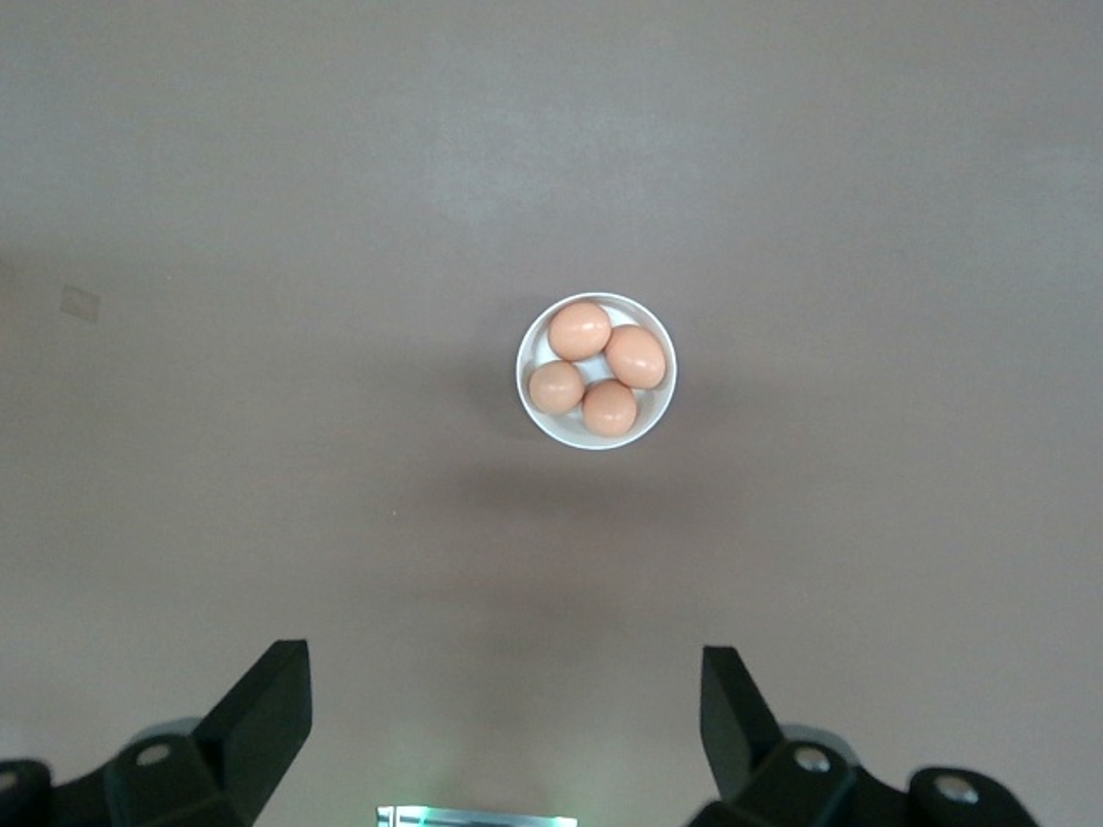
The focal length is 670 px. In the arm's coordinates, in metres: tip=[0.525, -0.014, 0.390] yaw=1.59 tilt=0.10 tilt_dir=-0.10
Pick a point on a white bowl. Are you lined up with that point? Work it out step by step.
White bowl: pixel (569, 429)
Spot straight below the gripper: (542, 396)
Gap right in the image ~ 0.020 m
Gap up in the image ~ -0.028 m
Image right, in the arm's axes = (cos(yaw), sin(yaw)) = (cos(1.59), sin(1.59)) = (-0.019, 1.000)
Image up, in the arm's axes = (-sin(yaw), cos(yaw)) = (-1.000, -0.019)
Move = gap right * image right + gap up * image up = 0.020 * (-0.019, 1.000) + (-0.028) * (-1.000, -0.019) = (0.028, 0.021) m
New position = tip + move = (0.525, -0.014) + (0.028, 0.021) = (0.553, 0.007) m
Length of the move = sqrt(0.028**2 + 0.021**2) = 0.035 m
Lined up (within 0.02 m)? 0.035 >= 0.02, so no
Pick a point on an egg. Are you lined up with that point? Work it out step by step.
Egg: pixel (579, 328)
Spot straight below the gripper: (542, 396)
Gap right in the image ~ 0.028 m
Gap up in the image ~ 0.049 m
Image right, in the arm's axes = (cos(yaw), sin(yaw)) = (cos(1.59), sin(1.59)) = (-0.019, 1.000)
Image up, in the arm's axes = (-sin(yaw), cos(yaw)) = (-1.000, -0.019)
Move = gap right * image right + gap up * image up = 0.028 * (-0.019, 1.000) + 0.049 * (-1.000, -0.019) = (-0.050, 0.027) m
New position = tip + move = (0.525, -0.014) + (-0.050, 0.027) = (0.475, 0.013) m
Length of the move = sqrt((-0.050)**2 + 0.027**2) = 0.057 m
Lined up (within 0.02 m)? 0.057 >= 0.02, so no
